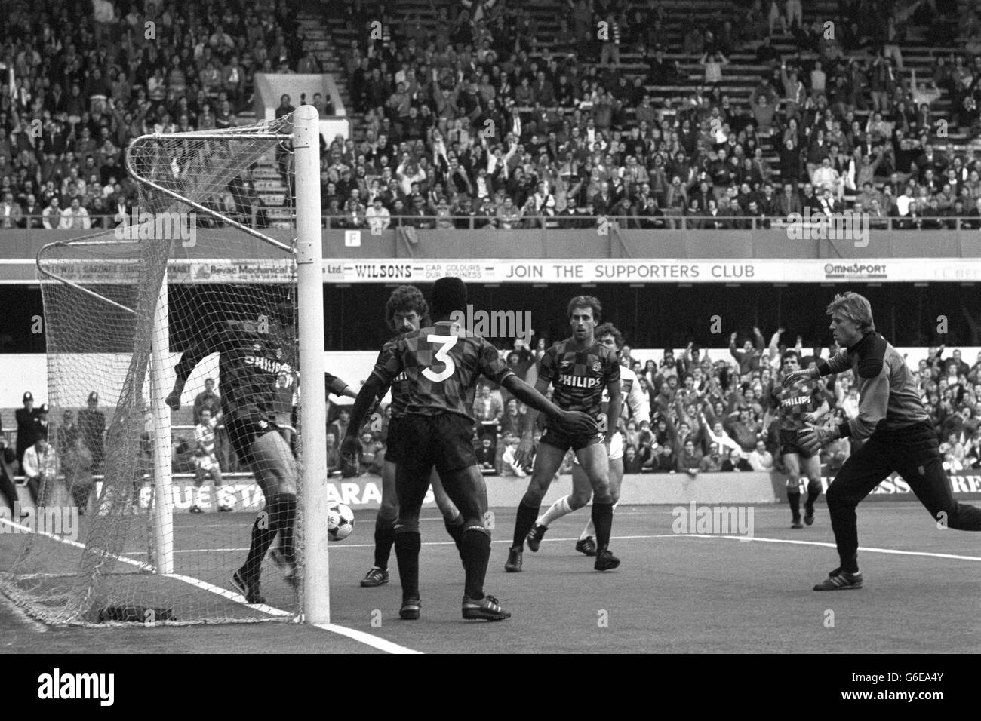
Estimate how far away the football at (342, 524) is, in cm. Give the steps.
Edge pixels: (339, 502), (339, 541)
Real span ≈ 26.6 cm
Span in the image = 541 - 502 = 39 px
Focal length ≈ 1480 px
Depth = focal length * real span / span in the image = 1480 * 26.6 / 39 = 1009.4 cm
